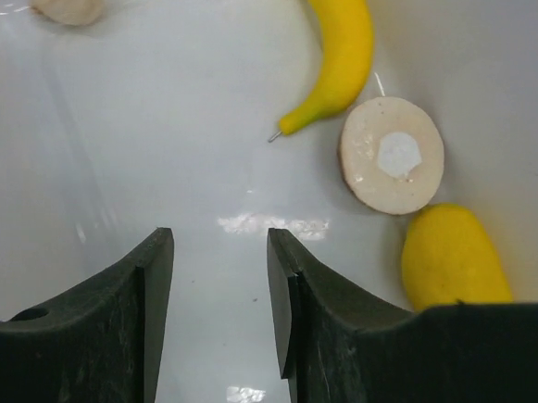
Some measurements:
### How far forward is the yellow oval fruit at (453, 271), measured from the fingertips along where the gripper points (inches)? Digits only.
1.4

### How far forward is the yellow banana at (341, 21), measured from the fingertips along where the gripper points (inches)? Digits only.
6.9

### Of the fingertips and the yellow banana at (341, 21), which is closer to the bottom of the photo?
the fingertips

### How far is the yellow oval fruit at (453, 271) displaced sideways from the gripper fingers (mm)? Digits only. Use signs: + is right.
+141

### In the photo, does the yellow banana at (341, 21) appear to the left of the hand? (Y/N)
N

